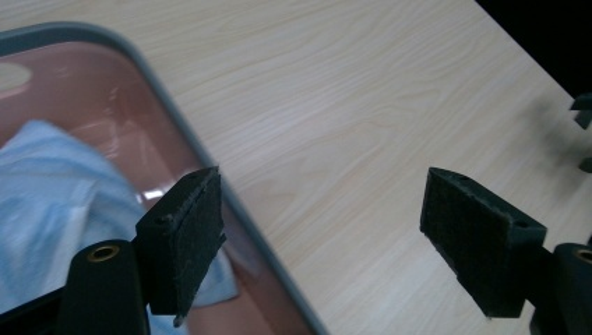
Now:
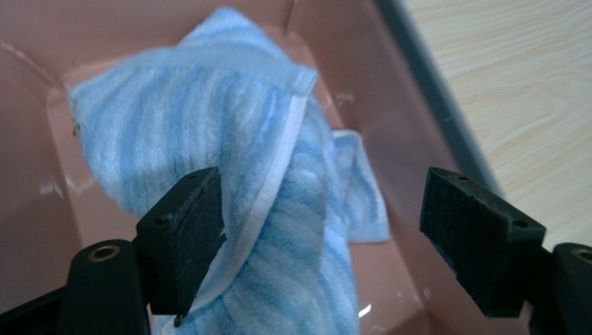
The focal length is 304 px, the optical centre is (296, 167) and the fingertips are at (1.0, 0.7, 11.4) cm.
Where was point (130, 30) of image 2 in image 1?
out of view
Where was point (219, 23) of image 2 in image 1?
[29, 135]
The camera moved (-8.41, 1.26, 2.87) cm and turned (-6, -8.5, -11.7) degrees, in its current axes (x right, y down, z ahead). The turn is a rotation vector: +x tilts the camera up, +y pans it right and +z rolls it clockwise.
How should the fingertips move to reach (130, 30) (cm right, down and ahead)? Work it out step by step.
Match in image 1: out of view, so can't triangulate
Depth ≈ 18.4 cm
Right of the camera = (x − centre x) × depth ÷ focal length = (130 − 296) × 18.4 ÷ 304 = -10.0 cm
Down from the camera = (y − centre y) × depth ÷ focal length = (30 − 167) × 18.4 ÷ 304 = -8.3 cm
Offset = (right, down, depth) − fingertips = (-10.0, -8.3, 18.4) − (1.0, 0.7, 11.4) = (-11.0, -9.0, 7.0) cm
Between the fingers? no
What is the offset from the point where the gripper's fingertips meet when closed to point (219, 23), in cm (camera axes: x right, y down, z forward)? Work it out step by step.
Match in image 1: (29, 135)
Lens distortion: small
With the camera's turn undone = (29, 135) rotated by (6, 8.5, 11.7) degrees = (108, 63)
Disparity in x = 108 − 219 = -111 px
Pixels from centre = 108 − 296 = -188 px
Depth = (focal length × move right − pixels from centre × move ahead) ÷ disparity = (304 × (-8.41) − (-188) × 2.87) ÷ (-111) = (-2556.64 − (-539.56)) ÷ (-111) = -2017.08 ÷ (-111) = 18.2 cm
Right of the camera = (x − centre x) × depth ÷ focal length = (219 − 296) × 18.2 ÷ 304 = -4.6 cm
Down from the camera = (y − centre y) × depth ÷ focal length = (23 − 167) × 18.2 ÷ 304 = -8.6 cm
Offset = (right, down, depth) − fingertips = (-4.6, -8.6, 18.2) − (1.0, 0.7, 11.4) = (-5.6, -9.3, 6.8) cm
Between the fingers? no
